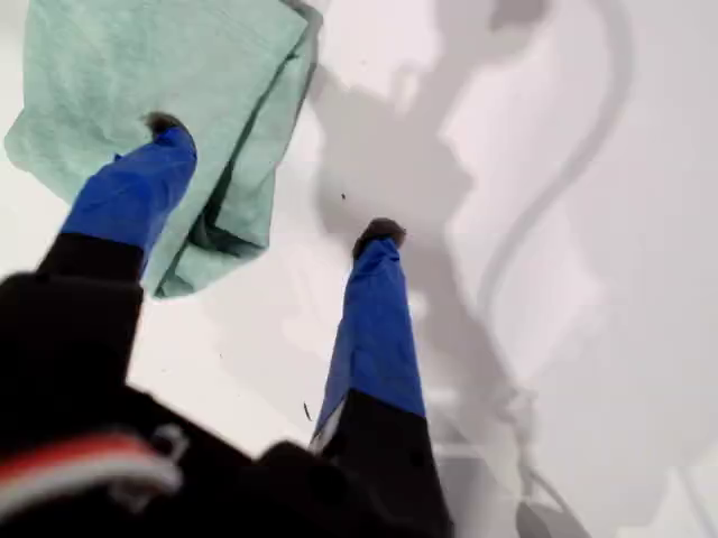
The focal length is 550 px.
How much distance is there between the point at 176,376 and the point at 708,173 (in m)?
0.325

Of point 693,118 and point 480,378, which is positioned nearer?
point 693,118

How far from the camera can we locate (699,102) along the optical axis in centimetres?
20.8

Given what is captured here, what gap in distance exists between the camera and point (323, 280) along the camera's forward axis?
0.310 meters

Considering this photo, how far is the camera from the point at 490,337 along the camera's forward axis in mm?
279

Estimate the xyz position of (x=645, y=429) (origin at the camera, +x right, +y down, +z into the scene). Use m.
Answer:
(0.136, 0.076, 0.261)

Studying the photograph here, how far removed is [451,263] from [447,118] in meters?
0.069

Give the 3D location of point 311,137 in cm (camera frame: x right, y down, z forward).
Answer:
(-2.2, -6.7, 27.9)

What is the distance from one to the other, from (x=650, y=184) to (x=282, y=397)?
235 millimetres

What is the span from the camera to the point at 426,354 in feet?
0.965

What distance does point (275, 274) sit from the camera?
0.322 metres

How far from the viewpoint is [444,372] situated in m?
0.301

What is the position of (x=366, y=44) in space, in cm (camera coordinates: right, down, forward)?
(0.5, -10.3, 25.3)

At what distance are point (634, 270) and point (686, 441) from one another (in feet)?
0.282

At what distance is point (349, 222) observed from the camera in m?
0.287

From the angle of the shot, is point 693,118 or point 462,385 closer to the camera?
point 693,118

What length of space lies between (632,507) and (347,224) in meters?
0.200

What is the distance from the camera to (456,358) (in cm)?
29.4

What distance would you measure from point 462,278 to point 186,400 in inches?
8.63

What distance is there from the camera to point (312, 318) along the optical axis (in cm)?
32.2
